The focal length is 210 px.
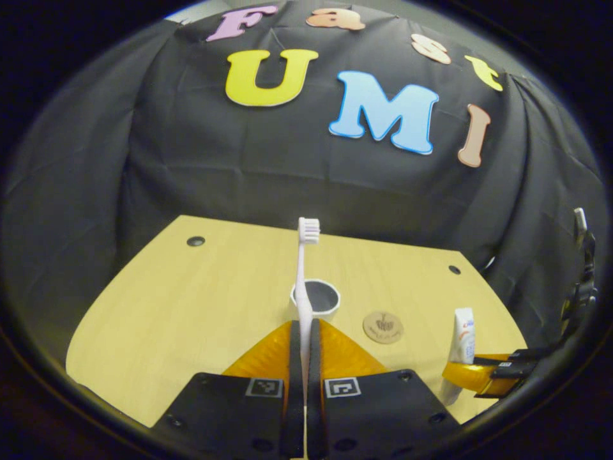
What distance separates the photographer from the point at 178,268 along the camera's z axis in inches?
16.81

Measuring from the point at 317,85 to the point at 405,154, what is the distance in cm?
40.9

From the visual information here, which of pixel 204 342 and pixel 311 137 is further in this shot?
pixel 311 137

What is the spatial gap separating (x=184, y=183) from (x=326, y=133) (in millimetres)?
603

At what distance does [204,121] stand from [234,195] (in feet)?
1.172

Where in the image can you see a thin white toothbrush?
(303,301)

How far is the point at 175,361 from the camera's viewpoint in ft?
0.684

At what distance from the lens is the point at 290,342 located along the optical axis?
10.3 centimetres

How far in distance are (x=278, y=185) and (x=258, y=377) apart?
2.325 ft

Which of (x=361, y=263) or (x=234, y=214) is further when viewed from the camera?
(x=234, y=214)

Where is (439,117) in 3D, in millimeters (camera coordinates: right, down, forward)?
(492, -471, 521)

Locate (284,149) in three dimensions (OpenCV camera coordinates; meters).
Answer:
(-0.074, -0.315, 0.654)

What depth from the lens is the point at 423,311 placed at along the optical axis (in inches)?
16.14

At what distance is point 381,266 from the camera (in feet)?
1.911

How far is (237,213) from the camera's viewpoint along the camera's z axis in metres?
0.783

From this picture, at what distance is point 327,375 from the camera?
69mm

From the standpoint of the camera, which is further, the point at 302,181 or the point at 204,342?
the point at 302,181

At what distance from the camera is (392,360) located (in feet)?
0.913

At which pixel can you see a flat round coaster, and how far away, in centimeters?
[384,326], 35.9 centimeters

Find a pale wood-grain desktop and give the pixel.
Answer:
(191, 319)
